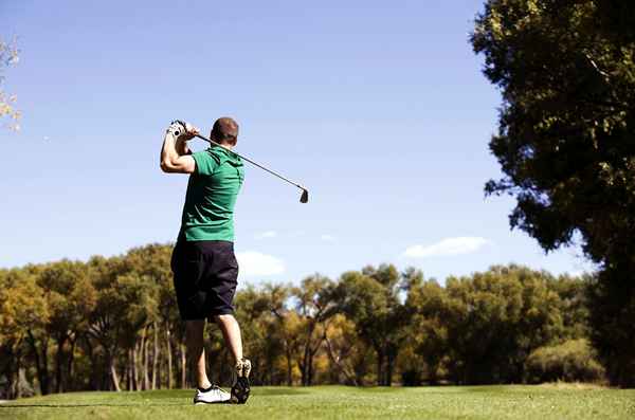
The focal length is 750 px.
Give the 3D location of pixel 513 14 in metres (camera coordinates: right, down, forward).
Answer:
(6.30, -6.28, 24.16)

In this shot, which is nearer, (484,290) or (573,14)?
(573,14)

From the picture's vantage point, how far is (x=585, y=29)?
18625 mm

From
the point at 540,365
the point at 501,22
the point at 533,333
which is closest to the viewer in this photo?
the point at 501,22

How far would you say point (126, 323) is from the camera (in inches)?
2482

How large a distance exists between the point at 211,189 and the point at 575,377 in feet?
169

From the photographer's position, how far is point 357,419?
551 cm

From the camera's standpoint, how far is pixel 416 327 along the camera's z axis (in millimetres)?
77125

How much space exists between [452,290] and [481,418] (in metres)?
73.4

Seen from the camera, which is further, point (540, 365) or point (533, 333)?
point (533, 333)

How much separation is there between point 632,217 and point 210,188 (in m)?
17.9

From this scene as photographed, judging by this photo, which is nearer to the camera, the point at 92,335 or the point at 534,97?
the point at 534,97

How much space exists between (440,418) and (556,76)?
19.1m

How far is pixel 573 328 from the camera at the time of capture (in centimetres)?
7469

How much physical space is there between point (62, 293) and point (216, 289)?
63.6 m

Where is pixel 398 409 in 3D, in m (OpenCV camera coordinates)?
(0.66, 1.64, 6.18)

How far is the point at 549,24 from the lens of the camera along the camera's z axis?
21641 mm

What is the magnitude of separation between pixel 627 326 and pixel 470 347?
4054cm

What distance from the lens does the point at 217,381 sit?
254 ft

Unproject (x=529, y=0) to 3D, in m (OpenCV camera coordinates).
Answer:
(6.41, -6.33, 22.75)

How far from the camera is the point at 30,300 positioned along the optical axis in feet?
195

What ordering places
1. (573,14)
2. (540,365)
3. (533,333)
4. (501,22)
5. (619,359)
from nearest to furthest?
(573,14)
(501,22)
(619,359)
(540,365)
(533,333)

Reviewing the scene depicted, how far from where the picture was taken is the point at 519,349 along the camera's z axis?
237 feet
